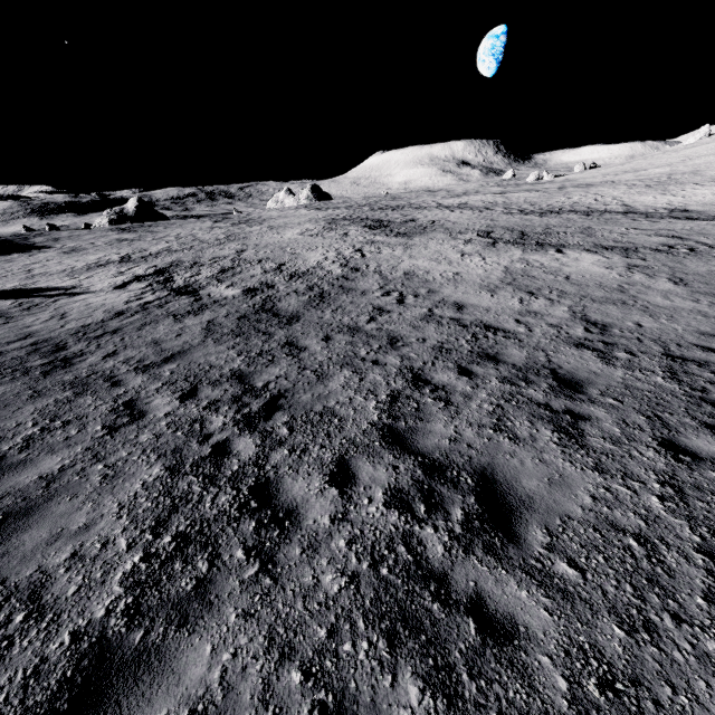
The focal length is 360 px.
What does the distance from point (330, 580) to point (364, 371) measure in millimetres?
4965

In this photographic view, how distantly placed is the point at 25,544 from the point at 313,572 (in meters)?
3.17

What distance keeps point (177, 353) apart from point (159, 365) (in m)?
0.81

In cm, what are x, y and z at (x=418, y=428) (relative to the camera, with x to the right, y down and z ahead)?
(99, 116, 582)

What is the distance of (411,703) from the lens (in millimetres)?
2525

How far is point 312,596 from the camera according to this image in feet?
10.7

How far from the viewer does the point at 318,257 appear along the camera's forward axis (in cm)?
2331

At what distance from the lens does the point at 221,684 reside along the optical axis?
8.68 feet

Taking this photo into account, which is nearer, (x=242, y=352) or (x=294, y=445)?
(x=294, y=445)

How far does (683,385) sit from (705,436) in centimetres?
195

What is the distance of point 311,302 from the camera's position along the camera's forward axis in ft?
46.5

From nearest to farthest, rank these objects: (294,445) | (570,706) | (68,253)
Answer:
(570,706) → (294,445) → (68,253)

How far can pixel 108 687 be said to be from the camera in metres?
2.63

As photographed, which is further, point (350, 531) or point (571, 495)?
point (571, 495)

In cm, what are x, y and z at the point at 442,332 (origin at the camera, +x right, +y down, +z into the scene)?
(247, -73, 1033)

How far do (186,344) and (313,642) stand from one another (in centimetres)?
895

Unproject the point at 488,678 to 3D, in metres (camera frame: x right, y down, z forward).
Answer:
(0.98, 2.39, 2.66)

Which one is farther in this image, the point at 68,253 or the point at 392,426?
the point at 68,253

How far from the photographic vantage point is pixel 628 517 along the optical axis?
401 centimetres

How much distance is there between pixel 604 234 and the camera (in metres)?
23.1

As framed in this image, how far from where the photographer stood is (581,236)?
2302cm

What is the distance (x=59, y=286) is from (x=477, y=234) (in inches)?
1080

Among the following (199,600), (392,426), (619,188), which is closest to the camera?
(199,600)
